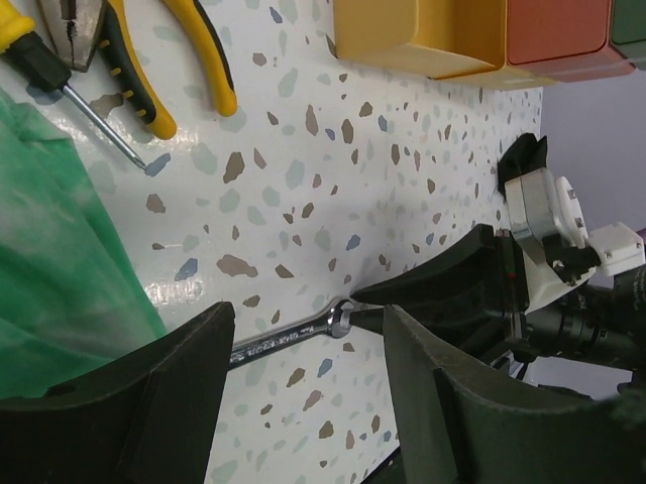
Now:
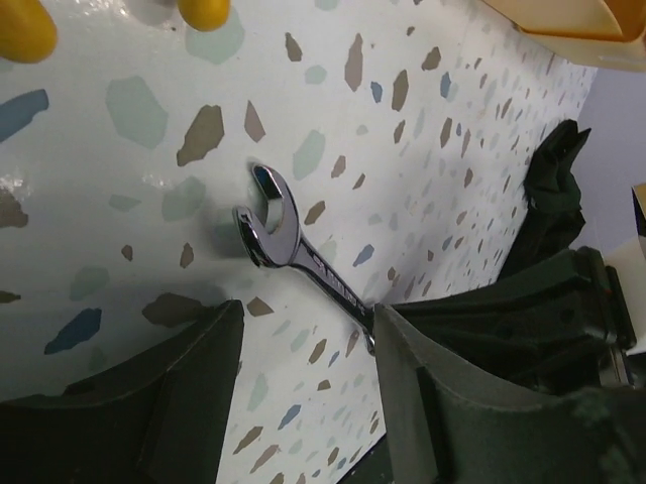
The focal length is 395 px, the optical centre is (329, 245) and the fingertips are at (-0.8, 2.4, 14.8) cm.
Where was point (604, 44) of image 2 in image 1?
[490, 74]
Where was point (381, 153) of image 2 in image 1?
[345, 171]
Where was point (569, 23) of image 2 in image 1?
[457, 68]
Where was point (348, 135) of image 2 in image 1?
[318, 161]
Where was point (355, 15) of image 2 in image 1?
[304, 95]
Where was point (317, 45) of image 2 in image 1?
[286, 115]
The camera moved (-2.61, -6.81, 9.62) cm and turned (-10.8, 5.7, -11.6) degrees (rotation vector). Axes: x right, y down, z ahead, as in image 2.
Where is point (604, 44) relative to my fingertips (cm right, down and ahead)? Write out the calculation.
In image 1: (490, 74)
Lens distortion: small
Corrected for the turn = (490, 74) rotated by (10.8, -5.7, 11.6) degrees = (499, 22)
Disparity in x = 499 - 604 = -105 px
Pixels from centre = 499 - 329 = 170 px
Depth = (focal length * move right - pixels from centre * move ahead) / disparity = (395 * (-2.61) - 170 * 9.62) / (-105) = (-1030.95 - 1635.4) / (-105) = -2666.35 / (-105) = 25.4 cm
Right of the camera ~ 17.9 cm
Down from the camera ~ -13.1 cm
Offset = (right, down, depth) - fingertips = (17.9, -13.1, 25.4) - (-0.8, 2.4, 14.8) = (18.7, -15.5, 10.6) cm
Between the fingers? no
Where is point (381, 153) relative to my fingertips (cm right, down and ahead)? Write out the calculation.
In image 1: (345, 171)
Lens distortion: small
Corrected for the turn = (345, 171) rotated by (10.8, -5.7, 11.6) degrees = (329, 92)
Disparity in y = 92 - 153 = -61 px
Pixels from centre = 92 - 245 = -153 px
Depth = (focal length * move down - pixels from centre * move ahead) / disparity = (395 * (-6.81) - (-153) * 9.62) / (-61) = (-2689.95 - (-1471.86)) / (-61) = -1218.09 / (-61) = 20.0 cm
Right of the camera = (x - centre x) * depth / focal length = (381 - 329) * 20.0 / 395 = 2.6 cm
Down from the camera = (y - centre y) * depth / focal length = (153 - 245) * 20.0 / 395 = -4.7 cm
Offset = (right, down, depth) - fingertips = (2.6, -4.7, 20.0) - (-0.8, 2.4, 14.8) = (3.4, -7.1, 5.2) cm
Between the fingers? no
